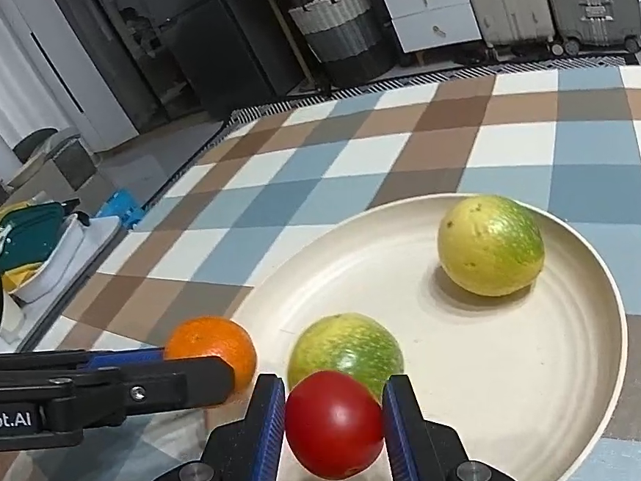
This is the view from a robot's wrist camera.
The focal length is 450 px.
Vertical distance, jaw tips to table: 7.0 centimeters
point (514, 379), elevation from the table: 0.0 centimeters
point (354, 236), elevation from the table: 2.0 centimeters
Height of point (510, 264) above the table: 3.3 centimeters
